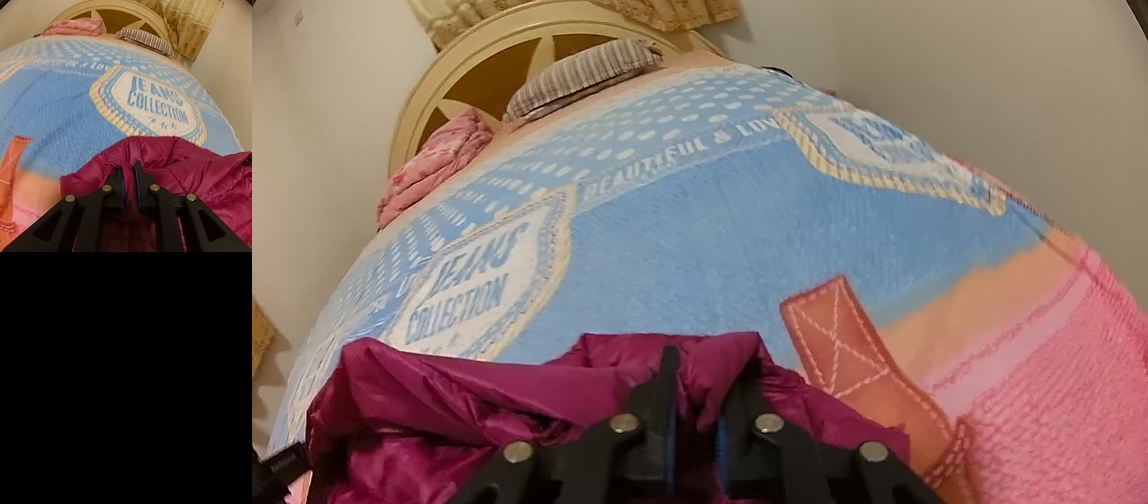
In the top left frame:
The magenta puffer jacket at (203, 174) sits 11.0 cm from the camera.
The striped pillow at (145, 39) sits 95.8 cm from the camera.
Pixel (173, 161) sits 14.2 cm from the camera.
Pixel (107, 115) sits 20.2 cm from the camera.
